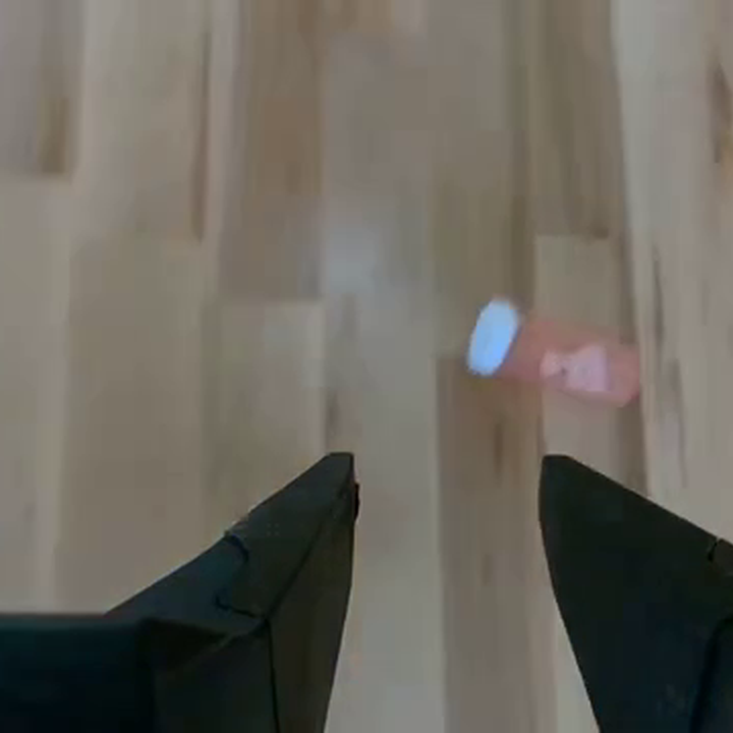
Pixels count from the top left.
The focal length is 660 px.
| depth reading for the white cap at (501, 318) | 24.0 centimeters |
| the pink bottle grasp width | 2.6 centimeters |
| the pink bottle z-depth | 26.5 centimeters |
